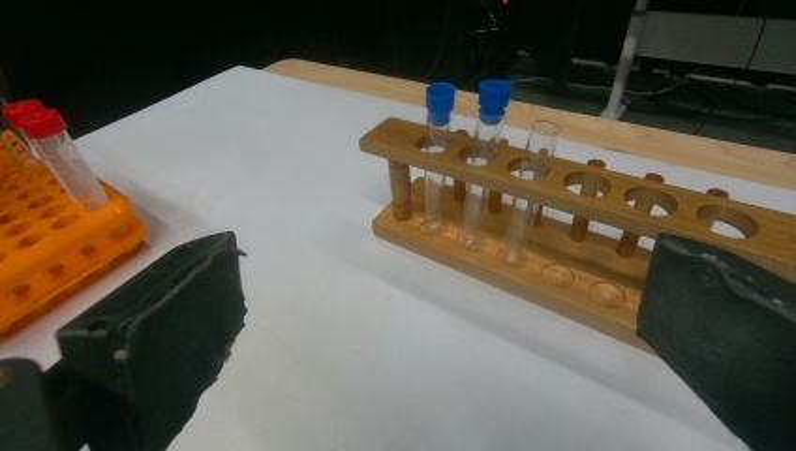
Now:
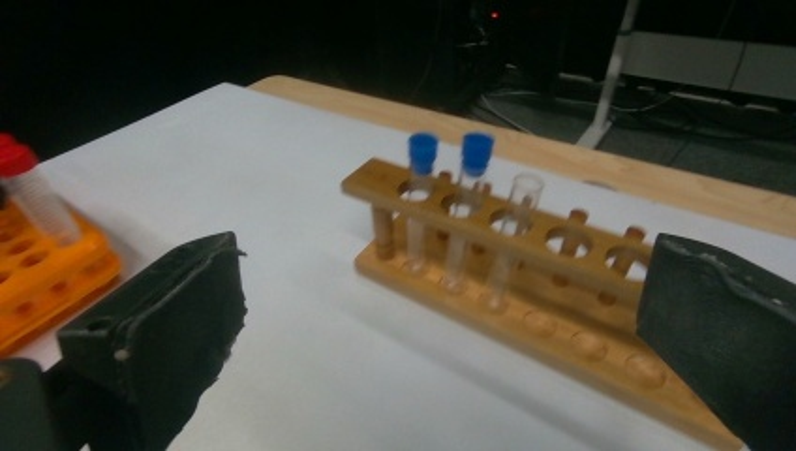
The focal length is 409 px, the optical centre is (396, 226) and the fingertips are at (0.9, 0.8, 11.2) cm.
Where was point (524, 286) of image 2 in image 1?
[542, 241]
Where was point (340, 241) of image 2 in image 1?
[357, 206]
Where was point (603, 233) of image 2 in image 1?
[622, 176]
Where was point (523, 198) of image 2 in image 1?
[540, 149]
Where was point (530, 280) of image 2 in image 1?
[547, 236]
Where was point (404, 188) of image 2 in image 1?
[422, 144]
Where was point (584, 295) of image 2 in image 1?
[603, 249]
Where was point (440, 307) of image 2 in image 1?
[458, 263]
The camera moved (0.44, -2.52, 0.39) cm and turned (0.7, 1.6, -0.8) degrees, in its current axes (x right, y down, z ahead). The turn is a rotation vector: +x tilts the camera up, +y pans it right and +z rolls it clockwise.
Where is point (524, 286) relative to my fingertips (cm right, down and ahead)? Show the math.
Match in image 1: (542, 241)
Lens distortion: small
Without the rotation = (542, 241) rotated by (-0.7, -1.6, 0.8) degrees = (529, 248)
Disparity in y = 248 - 286 = -38 px
Pixels from centre = 248 - 226 = 22 px
Depth = (focal length * move down - pixels from centre * move ahead) / disparity = (409 * (-2.52) - 22 * 0.39) / (-38) = (-1030.68 - 8.58) / (-38) = -1039.26 / (-38) = 27.3 cm
Right of the camera = (x - centre x) * depth / focal length = (524 - 396) * 27.3 / 409 = 8.5 cm
Down from the camera = (y - centre y) * depth / focal length = (286 - 226) * 27.3 / 409 = 4.0 cm
Offset = (right, down, depth) - fingertips = (8.5, 4.0, 27.3) - (0.9, 0.8, 11.2) = (7.6, 3.2, 16.1) cm
Would closing now pinch that exact spot? no
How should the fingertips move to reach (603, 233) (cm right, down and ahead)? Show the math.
Match in image 1: (622, 176)
Lens distortion: small
Without the rotation = (622, 176) rotated by (-0.7, -1.6, 0.8) degrees = (608, 185)
Disparity in y = 185 - 233 = -48 px
Pixels from centre = 185 - 226 = -41 px
Depth = (focal length * move down - pixels from centre * move ahead) / disparity = (409 * (-2.52) - (-41) * 0.39) / (-48) = (-1030.68 - (-15.99)) / (-48) = -1014.69 / (-48) = 21.1 cm
Right of the camera = (x - centre x) * depth / focal length = (603 - 396) * 21.1 / 409 = 10.7 cm
Down from the camera = (y - centre y) * depth / focal length = (233 - 226) * 21.1 / 409 = 0.4 cm
Offset = (right, down, depth) - fingertips = (10.7, 0.4, 21.1) - (0.9, 0.8, 11.2) = (9.8, -0.4, 9.9) cm
Would closing now pinch that exact spot? no
